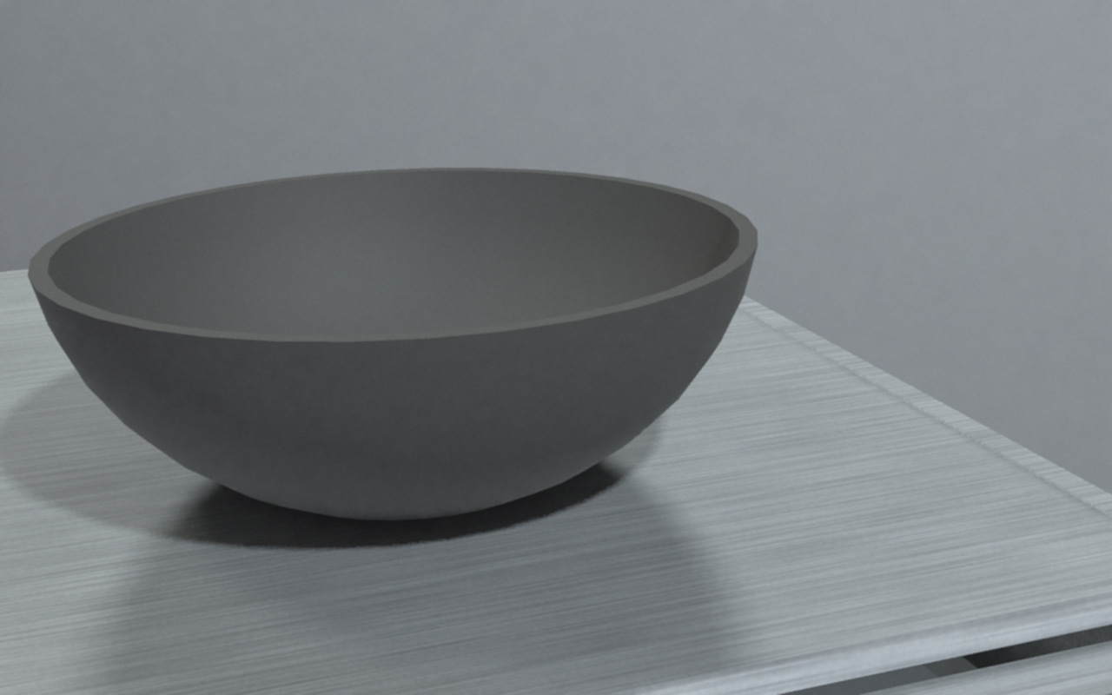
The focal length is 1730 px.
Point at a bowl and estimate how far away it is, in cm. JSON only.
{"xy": [397, 276], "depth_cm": 33.8}
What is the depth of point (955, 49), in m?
2.536
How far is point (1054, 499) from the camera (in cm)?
27.5
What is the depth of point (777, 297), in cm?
276.4
